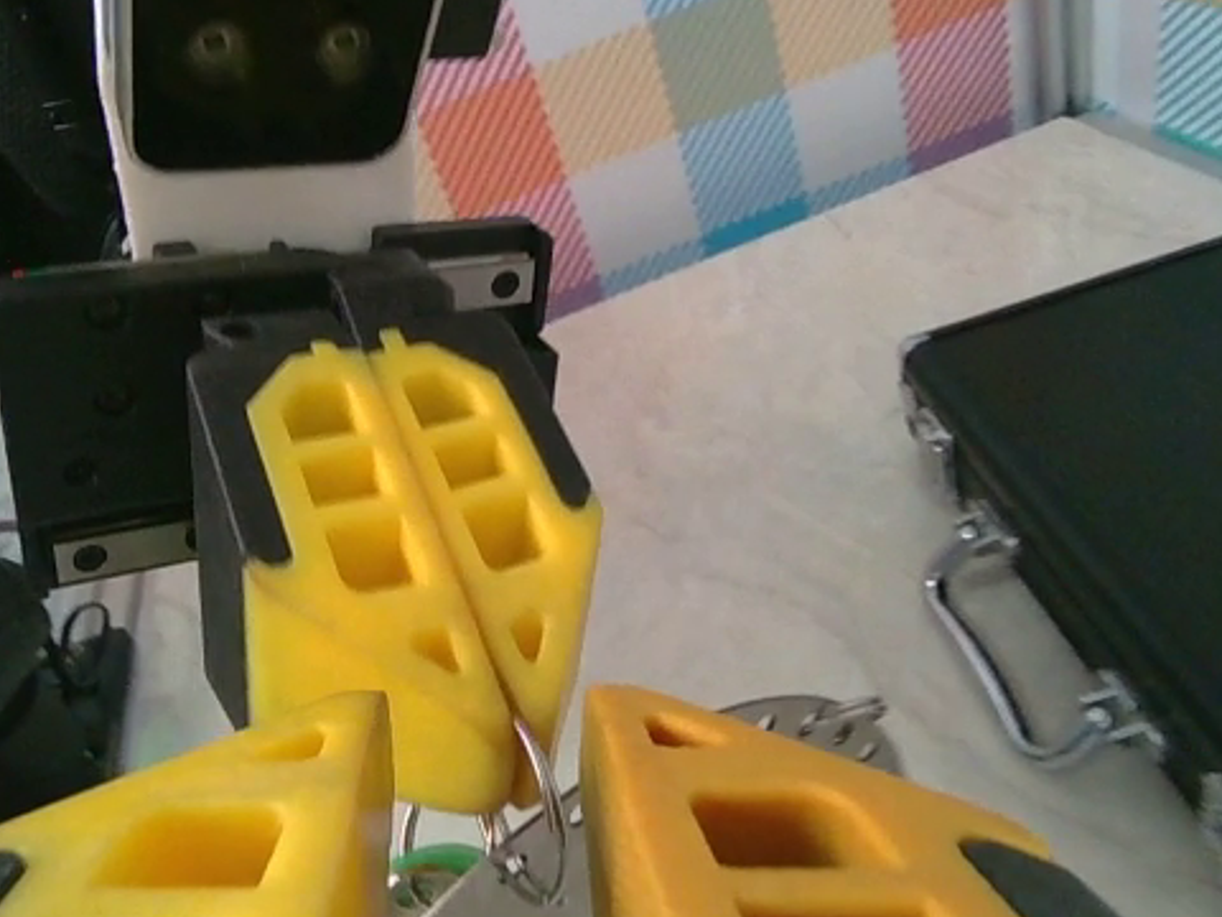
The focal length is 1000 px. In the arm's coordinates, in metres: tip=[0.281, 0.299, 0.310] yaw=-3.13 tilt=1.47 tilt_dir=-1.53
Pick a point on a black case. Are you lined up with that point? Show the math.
Black case: at (1116, 413)
Going straight down, the gripper lands: below the image
Error right in the image ≈ 0.203 m
Error up in the image ≈ 0.270 m
Image right, in the arm's axes = (cos(yaw), sin(yaw)) = (cos(-3.13), sin(-3.13)) = (-1.000, -0.012)
Image up, in the arm's axes = (-sin(yaw), cos(yaw)) = (0.012, -1.000)
Move = error right × image right + error up × image up = 0.203 × (-1.000, -0.012) + 0.270 × (0.012, -1.000) = (-0.200, -0.272) m
New position = tip + move = (0.281, 0.299) + (-0.200, -0.272) = (0.081, 0.027) m
Length of the move = √((-0.200)² + (-0.272)²) = 0.338 m
Lined up (within 0.02 m)? 0.338 ≥ 0.02, so no
